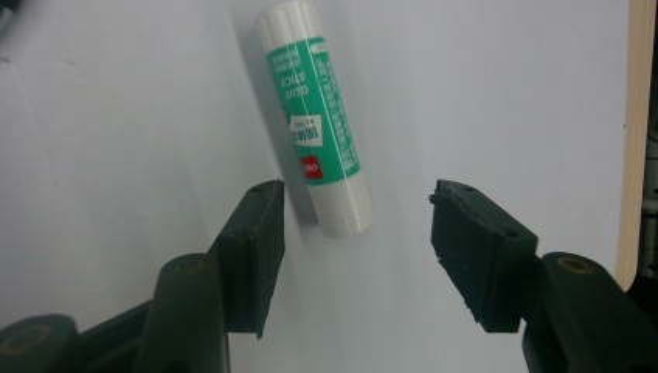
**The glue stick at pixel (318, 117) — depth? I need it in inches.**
5.2 in

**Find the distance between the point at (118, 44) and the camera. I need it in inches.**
4.8 in

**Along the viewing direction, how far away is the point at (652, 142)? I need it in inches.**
12.3 in

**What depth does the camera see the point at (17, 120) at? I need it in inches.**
4.4 in

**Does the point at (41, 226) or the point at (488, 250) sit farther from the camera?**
the point at (41, 226)

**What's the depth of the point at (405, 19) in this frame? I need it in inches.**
6.7 in

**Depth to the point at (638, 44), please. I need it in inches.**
11.5 in

